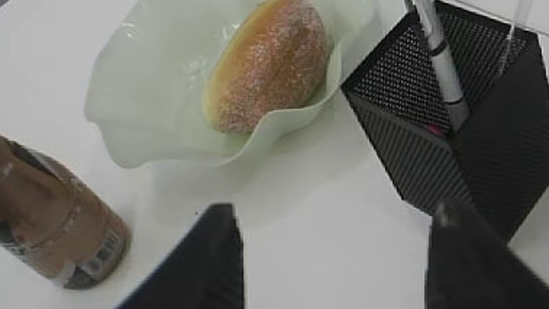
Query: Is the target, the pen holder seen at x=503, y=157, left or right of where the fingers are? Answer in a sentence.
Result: The pen holder seen at x=503, y=157 is positioned to the gripper's right.
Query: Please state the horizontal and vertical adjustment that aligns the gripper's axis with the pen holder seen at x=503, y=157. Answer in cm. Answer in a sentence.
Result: To line the gripper up with the pen holder seen at x=503, y=157 in its own frame, it should move 8.8 centimeters to the right and 11.0 centimeters down.
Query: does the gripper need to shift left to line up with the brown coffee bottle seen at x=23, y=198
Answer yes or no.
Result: Yes.
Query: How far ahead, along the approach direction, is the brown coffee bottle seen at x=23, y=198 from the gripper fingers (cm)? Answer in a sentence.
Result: The brown coffee bottle seen at x=23, y=198 lies ahead of the gripper tips, along the gripper axis, by 25.2 centimeters.
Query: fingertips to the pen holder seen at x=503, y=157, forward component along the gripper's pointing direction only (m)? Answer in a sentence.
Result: The pen holder seen at x=503, y=157 lies ahead of the gripper tips, along the gripper axis, by 0.200 meters.
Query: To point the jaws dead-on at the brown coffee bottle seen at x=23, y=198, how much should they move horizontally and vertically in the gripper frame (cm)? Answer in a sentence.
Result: In the gripper's frame, pointing the fingers straight at the brown coffee bottle seen at x=23, y=198 calls for a shift of 17.3 centimeters to the left and 16.4 centimeters down.
